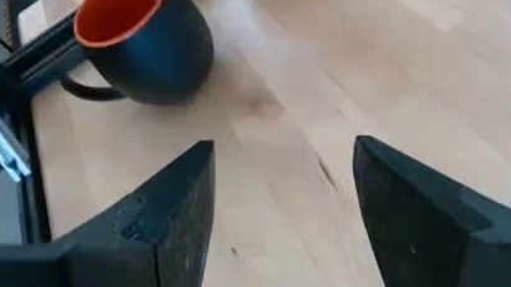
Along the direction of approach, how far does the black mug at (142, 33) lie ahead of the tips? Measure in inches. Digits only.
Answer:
8.1
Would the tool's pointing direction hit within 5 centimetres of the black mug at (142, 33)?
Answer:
Nope.
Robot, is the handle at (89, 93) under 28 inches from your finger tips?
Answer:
Yep.
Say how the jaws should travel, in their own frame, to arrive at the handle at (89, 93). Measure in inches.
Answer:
left 6.3, down 3.4, forward 10.4
